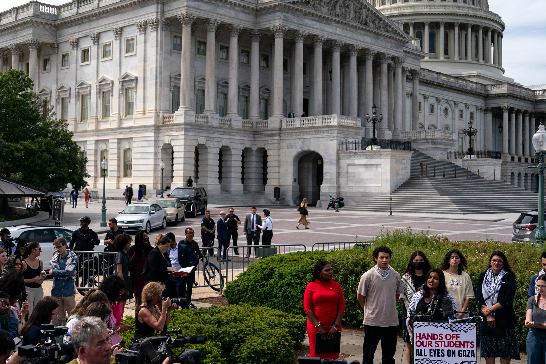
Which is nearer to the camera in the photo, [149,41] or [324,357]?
[324,357]

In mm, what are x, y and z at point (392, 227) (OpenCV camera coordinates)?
(6174, 2381, 33863)

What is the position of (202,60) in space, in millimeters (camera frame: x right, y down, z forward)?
(-6598, -11247, 57887)

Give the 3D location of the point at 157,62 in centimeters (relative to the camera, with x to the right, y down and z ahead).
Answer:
(-1018, -1051, 5435)

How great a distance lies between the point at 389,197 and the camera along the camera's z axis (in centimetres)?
4942

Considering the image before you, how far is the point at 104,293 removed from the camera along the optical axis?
735 centimetres

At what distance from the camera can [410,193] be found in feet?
162

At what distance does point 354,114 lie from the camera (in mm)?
63692

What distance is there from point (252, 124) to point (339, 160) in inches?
394

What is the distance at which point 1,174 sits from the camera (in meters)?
38.0

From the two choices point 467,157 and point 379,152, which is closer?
point 379,152

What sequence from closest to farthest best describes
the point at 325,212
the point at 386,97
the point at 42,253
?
the point at 42,253 < the point at 325,212 < the point at 386,97

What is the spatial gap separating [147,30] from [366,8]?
24220 mm

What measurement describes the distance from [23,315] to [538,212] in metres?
18.8

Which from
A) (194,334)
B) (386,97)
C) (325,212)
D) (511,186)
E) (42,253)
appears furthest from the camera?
(386,97)

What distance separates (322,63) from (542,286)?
2391 inches

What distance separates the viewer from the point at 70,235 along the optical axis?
66.9ft

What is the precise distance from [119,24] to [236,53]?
37.2 feet

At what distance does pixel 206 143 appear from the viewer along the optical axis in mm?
54214

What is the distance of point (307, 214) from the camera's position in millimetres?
42148

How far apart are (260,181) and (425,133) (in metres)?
20.4

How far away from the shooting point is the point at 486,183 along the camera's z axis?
185ft
